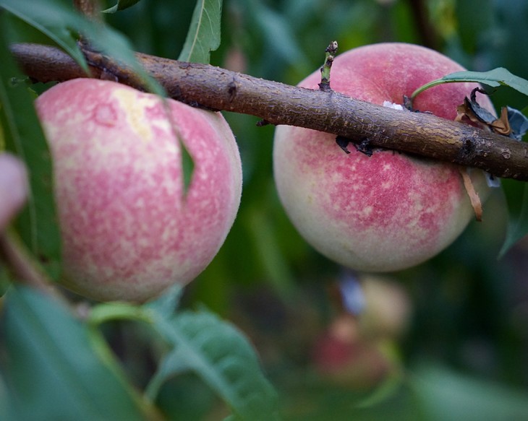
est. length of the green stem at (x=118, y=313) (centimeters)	2
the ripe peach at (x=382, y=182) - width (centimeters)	8
